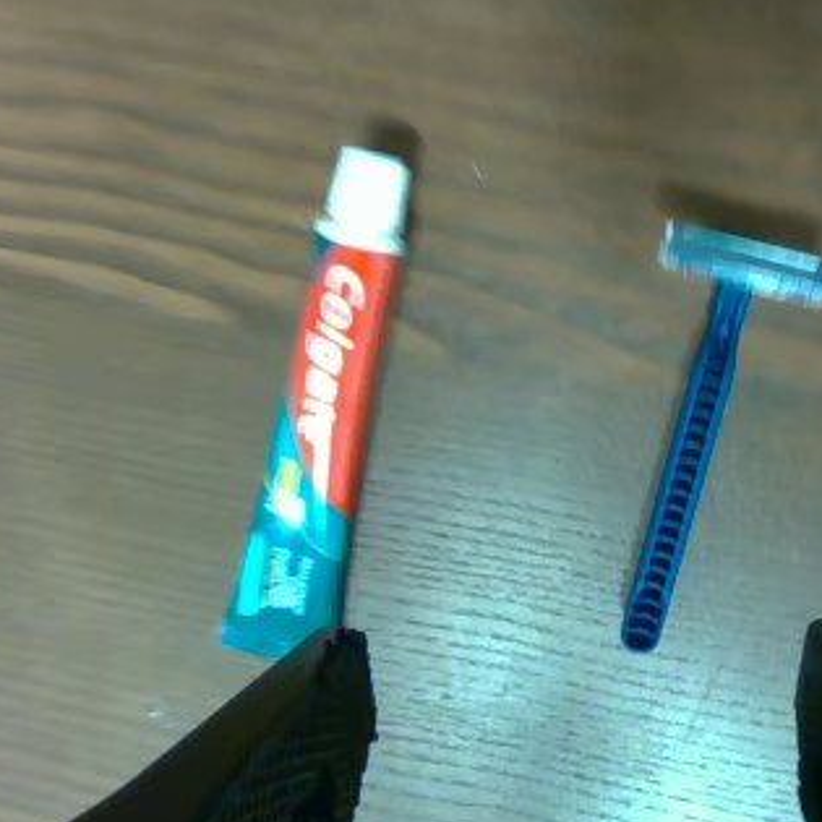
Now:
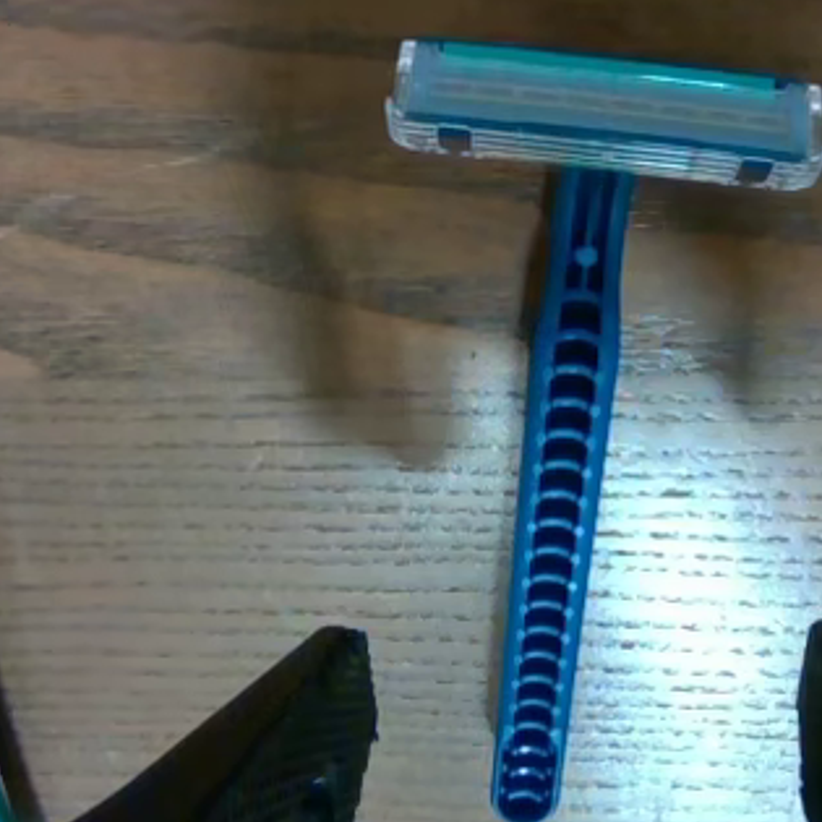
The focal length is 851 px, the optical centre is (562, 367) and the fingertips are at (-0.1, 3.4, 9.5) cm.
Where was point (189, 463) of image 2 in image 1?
[503, 412]
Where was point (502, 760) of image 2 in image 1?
[628, 618]
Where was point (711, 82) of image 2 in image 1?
[794, 255]
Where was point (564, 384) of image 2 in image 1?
[703, 392]
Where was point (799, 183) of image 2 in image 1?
[821, 306]
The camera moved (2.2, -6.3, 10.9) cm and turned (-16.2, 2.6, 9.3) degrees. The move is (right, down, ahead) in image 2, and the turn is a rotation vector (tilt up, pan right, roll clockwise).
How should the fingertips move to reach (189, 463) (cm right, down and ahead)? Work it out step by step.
In image 1: (503, 412)
Lens distortion: small
With the camera's turn undone = (503, 412) rotated by (16.2, -2.6, -9.3) degrees = (450, 181)
Disparity in y = 181 - 463 = -282 px
Pixels from centre = 181 - 367 = -186 px
Depth = (focal length * move down - pixels from centre * move ahead) / disparity = (851 * (-6.3) - (-186) * 10.9) / (-282) = (-5361.3 - (-2027.4)) / (-282) = -3333.9 / (-282) = 11.8 cm
Right of the camera = (x - centre x) * depth / focal length = (189 - 562) * 11.8 / 851 = -5.2 cm
Down from the camera = (y - centre y) * depth / focal length = (463 - 367) * 11.8 / 851 = 1.3 cm
From the fingertips = (right, down, depth) - fingertips = (-5.2, 1.3, 11.8) - (-0.1, 3.4, 9.5) = (-5.1, -2.1, 2.3) cm
Is that point where the fingertips would close? no
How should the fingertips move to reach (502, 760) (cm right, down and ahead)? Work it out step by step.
In image 1: (628, 618)
Lens distortion: small
With the camera's turn undone = (628, 618) rotated by (16.2, -2.6, -9.3) degrees = (606, 361)
Disparity in y = 361 - 760 = -399 px
Pixels from centre = 361 - 367 = -6 px
Depth = (focal length * move down - pixels from centre * move ahead) / disparity = (851 * (-6.3) - (-6) * 10.9) / (-399) = (-5361.3 - (-65.4)) / (-399) = -5295.9 / (-399) = 13.3 cm
Right of the camera = (x - centre x) * depth / focal length = (502 - 562) * 13.3 / 851 = -0.9 cm
Down from the camera = (y - centre y) * depth / focal length = (760 - 367) * 13.3 / 851 = 6.1 cm
From the fingertips = (right, down, depth) - fingertips = (-0.9, 6.1, 13.3) - (-0.1, 3.4, 9.5) = (-0.8, 2.7, 3.8) cm
Is that point where the fingertips would close? no
